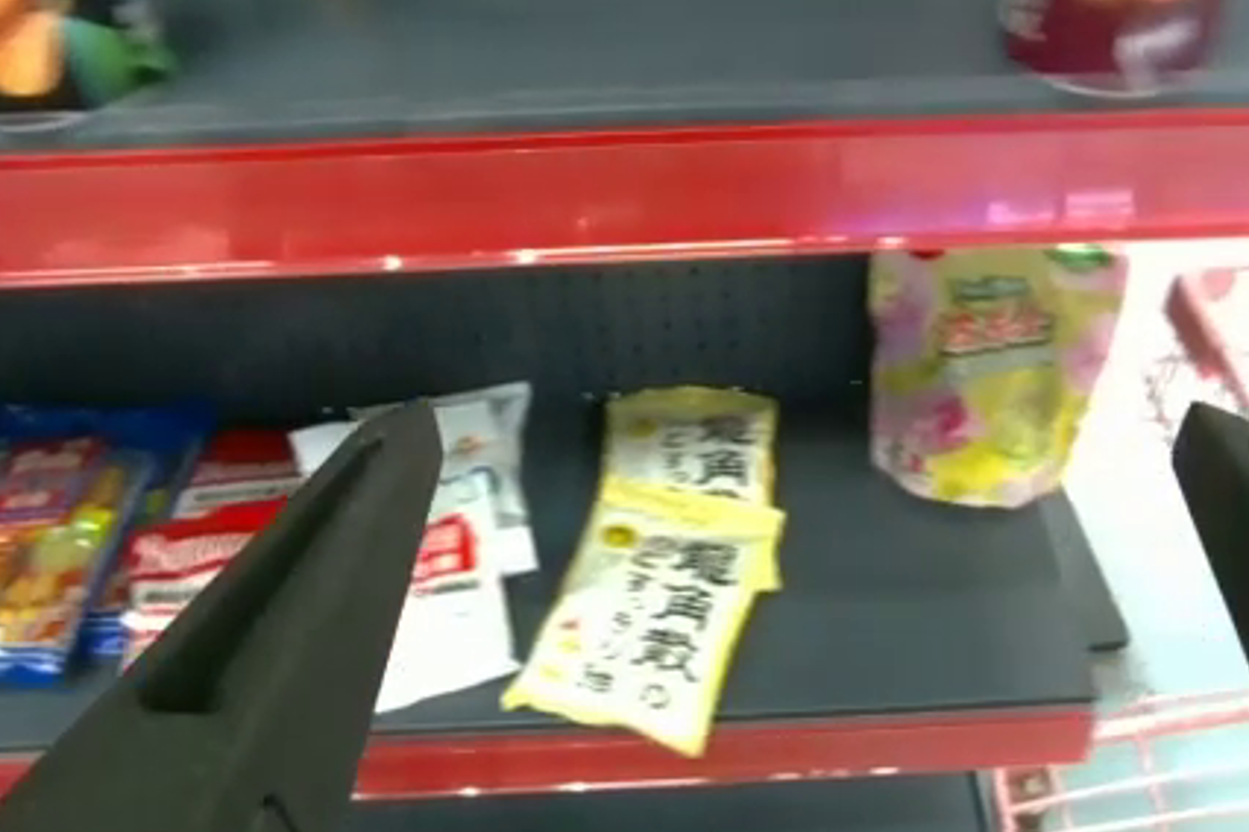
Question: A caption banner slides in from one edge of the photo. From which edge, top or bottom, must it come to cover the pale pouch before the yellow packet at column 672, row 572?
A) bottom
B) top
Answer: B) top

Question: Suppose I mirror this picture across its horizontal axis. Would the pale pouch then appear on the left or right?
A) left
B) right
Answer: B) right

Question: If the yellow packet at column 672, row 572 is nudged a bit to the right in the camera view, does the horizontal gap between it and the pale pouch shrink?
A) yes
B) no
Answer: A) yes

